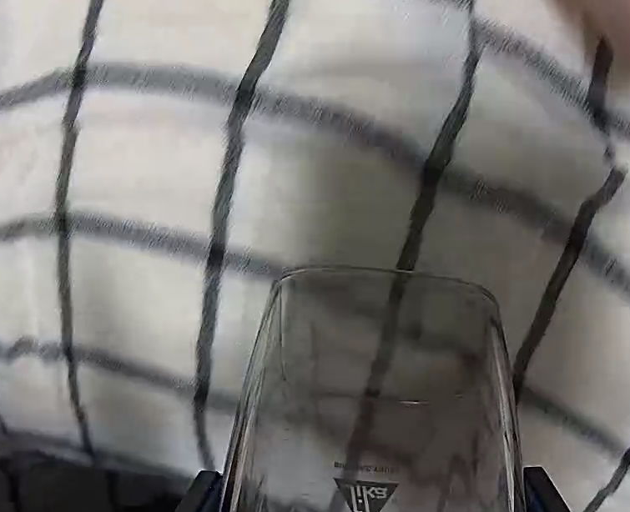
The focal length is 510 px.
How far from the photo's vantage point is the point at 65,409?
19.8 centimetres

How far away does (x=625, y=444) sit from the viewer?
152mm

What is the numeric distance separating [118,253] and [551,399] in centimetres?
15.5

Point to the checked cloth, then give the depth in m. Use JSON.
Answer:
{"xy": [111, 148], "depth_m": 0.157}

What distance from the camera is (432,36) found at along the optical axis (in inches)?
4.98

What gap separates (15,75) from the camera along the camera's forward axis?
0.16 metres

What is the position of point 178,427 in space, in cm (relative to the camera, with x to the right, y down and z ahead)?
(-5.4, 6.4, 18.7)

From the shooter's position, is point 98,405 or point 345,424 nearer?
point 345,424

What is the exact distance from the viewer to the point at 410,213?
14.4cm

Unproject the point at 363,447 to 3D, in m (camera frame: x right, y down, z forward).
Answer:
(0.010, 0.040, 0.101)

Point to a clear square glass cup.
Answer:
(375,474)

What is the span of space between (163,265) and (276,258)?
0.130 ft

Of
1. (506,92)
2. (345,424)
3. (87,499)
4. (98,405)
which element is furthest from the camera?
(87,499)

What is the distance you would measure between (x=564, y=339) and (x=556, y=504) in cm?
7.2

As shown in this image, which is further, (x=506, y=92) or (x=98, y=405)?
(x=98, y=405)

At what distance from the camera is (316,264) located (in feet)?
0.51

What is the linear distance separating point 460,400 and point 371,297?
3.8 centimetres

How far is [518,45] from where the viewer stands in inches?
4.81

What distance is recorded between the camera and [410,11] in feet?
0.41
